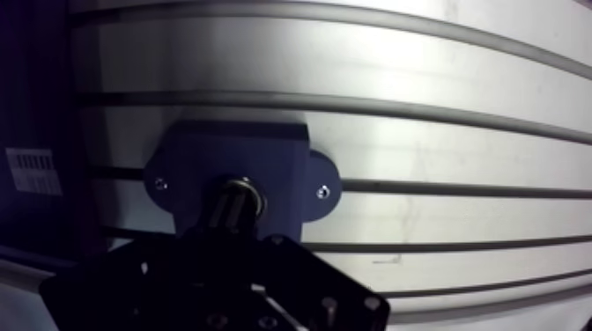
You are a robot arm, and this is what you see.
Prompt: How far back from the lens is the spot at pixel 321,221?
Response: Looks like 8.5 in.

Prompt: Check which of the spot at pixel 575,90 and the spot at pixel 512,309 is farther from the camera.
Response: I think the spot at pixel 512,309.

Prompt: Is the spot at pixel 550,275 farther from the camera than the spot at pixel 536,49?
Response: yes

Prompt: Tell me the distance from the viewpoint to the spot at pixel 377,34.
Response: I'd say 6.4 in.

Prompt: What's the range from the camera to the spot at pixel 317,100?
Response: Roughly 7.2 in.

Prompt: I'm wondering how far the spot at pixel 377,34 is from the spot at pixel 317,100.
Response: I get 2.0 in.

